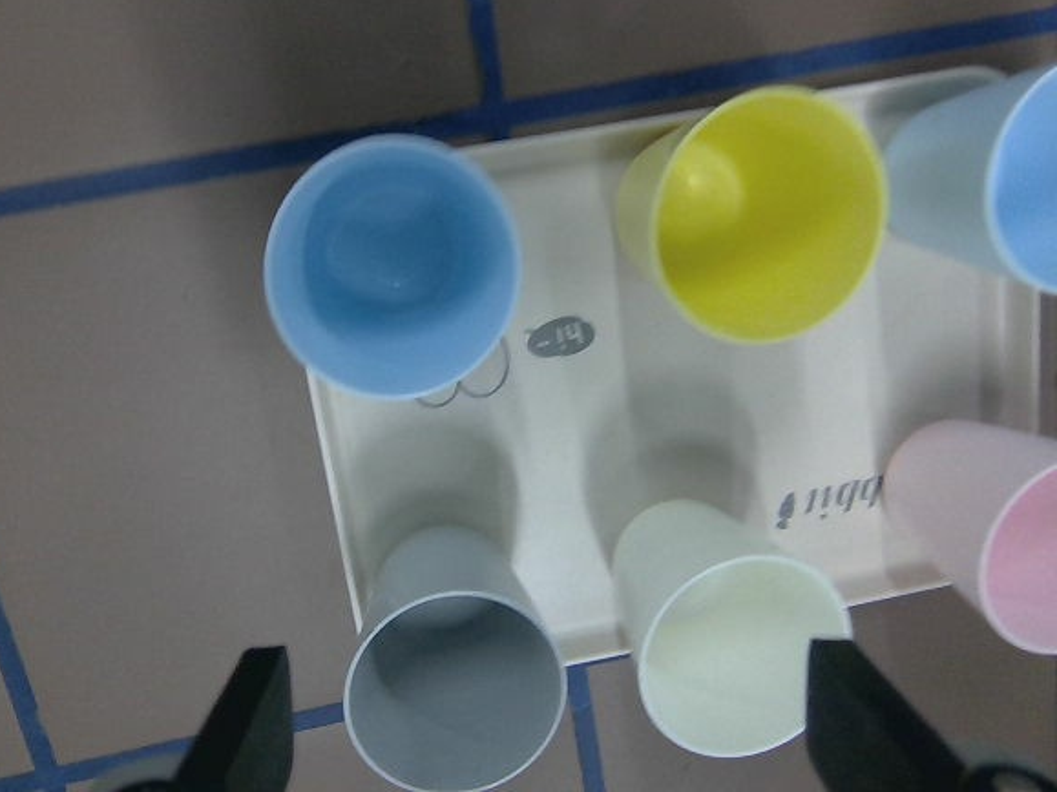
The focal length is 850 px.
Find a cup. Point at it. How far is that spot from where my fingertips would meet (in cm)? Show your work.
Where the fingertips would meet: pixel (543, 660), depth ≈ 16.0 cm
Cup: pixel (722, 614), depth ≈ 35.8 cm
Forward = object depth - fingertip depth = 35.8 - 16.0 = 19.8 cm
Right of the fingertips ≈ 9.1 cm
Down from the fingertips ≈ 5.1 cm
Straight-line distance = sqrt(forward^2 + right^2 + down^2) = sqrt(19.8^2 + 9.1^2 + 5.1^2) = 22.4 cm
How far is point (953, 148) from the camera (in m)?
0.309
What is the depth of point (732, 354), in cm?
37.6
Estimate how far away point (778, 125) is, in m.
0.310
